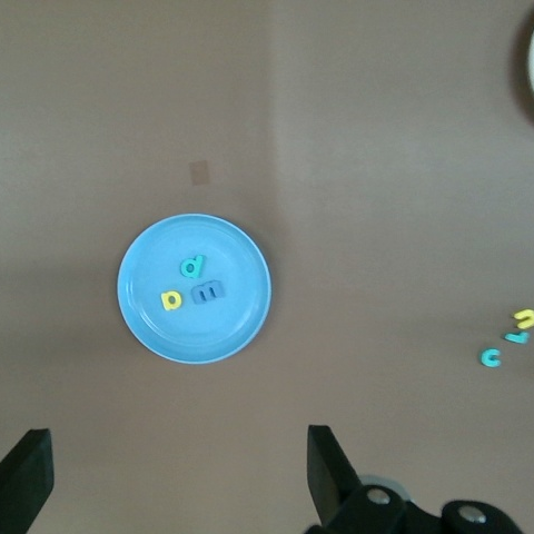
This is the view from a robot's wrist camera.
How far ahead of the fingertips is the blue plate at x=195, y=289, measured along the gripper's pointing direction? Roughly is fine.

0.41 m.

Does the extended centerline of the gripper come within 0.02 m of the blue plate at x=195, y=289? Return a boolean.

True

